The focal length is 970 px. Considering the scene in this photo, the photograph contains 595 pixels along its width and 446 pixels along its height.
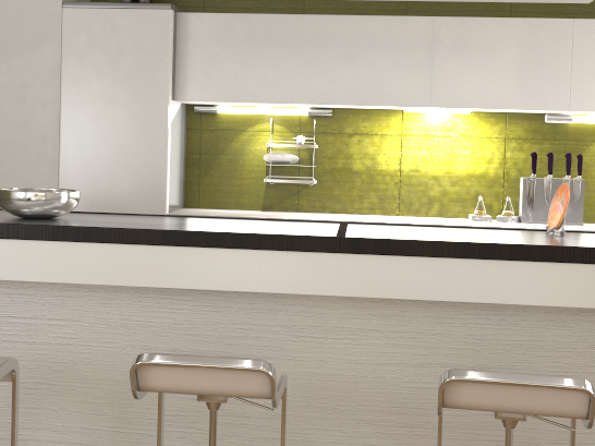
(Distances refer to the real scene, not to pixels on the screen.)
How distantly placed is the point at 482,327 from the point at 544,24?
5.92ft

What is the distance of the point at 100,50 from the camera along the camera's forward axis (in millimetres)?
4561

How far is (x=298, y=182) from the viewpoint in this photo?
16.1ft

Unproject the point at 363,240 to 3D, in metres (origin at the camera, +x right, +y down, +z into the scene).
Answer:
(0.22, 0.06, 3.19)

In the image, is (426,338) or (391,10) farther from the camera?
(391,10)

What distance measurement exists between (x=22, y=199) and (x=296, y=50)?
171cm

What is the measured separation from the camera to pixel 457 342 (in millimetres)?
3406

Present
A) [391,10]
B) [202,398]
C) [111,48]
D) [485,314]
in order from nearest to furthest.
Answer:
1. [202,398]
2. [485,314]
3. [111,48]
4. [391,10]

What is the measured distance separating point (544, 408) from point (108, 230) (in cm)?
151

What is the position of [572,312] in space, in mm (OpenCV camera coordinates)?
(940, 304, 3370)

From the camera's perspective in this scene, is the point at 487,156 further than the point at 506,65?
Yes

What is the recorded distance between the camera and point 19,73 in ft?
15.1

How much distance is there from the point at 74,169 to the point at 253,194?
949 millimetres

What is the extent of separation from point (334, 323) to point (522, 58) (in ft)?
6.06

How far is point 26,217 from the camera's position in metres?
3.53

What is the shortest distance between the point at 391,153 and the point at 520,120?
2.18 ft

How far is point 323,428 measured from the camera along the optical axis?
3461 mm

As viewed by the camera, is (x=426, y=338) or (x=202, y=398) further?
(x=426, y=338)

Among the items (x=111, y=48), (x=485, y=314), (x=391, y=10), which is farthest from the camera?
(x=391, y=10)

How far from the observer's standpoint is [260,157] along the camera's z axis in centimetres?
502

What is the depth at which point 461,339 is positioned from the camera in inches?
134

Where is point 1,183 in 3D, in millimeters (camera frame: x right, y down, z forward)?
(-1440, -190, 4641)

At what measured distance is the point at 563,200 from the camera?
11.8 ft
